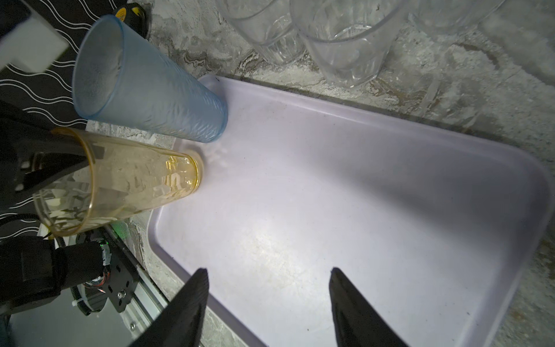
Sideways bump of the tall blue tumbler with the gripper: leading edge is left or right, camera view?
left

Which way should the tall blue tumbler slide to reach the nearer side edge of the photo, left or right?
left

